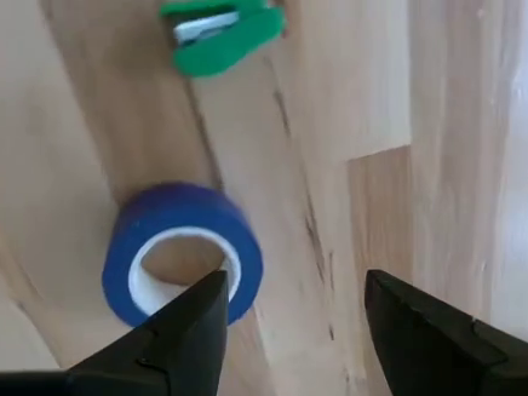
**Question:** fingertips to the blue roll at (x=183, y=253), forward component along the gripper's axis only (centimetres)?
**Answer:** That'd be 5.9cm.

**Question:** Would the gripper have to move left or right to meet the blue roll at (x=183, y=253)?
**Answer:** left

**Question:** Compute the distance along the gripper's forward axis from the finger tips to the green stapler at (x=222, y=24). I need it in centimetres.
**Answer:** Roughly 4.6cm ahead of the tips.

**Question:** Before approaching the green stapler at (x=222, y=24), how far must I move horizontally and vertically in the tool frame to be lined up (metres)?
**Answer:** It's 0.025m left and 0.070m up in the gripper's frame.

